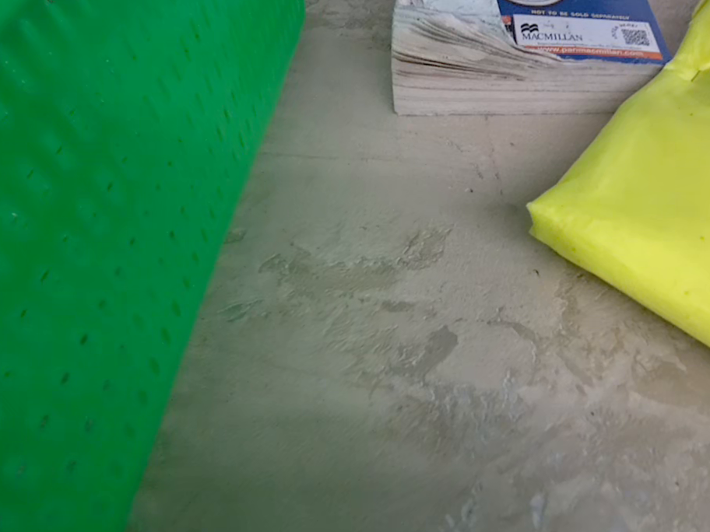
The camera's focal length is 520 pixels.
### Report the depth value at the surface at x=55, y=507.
14.6cm

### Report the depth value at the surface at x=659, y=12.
27.4cm

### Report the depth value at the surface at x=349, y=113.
26.2cm

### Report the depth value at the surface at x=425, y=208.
22.0cm

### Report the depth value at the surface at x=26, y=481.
13.7cm

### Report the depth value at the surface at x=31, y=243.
13.5cm

